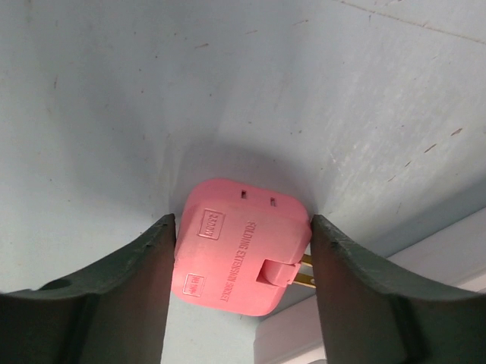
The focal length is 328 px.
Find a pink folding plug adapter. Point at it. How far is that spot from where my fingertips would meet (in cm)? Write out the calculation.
Where the fingertips would meet: at (246, 223), depth ~ 14.9 cm
Pink folding plug adapter: at (240, 255), depth ~ 13.8 cm
Ahead = object depth - fingertip depth = 13.8 - 14.9 = -1.1 cm
Right of the fingertips ~ -0.2 cm
Down from the fingertips ~ 1.2 cm
Straight-line distance = sqrt(ahead**2 + right**2 + down**2) = sqrt((-1.1)**2 + (-0.2)**2 + 1.2**2) = 1.6 cm
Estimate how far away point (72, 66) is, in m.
0.120
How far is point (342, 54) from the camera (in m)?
0.115
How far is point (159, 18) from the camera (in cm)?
11.1
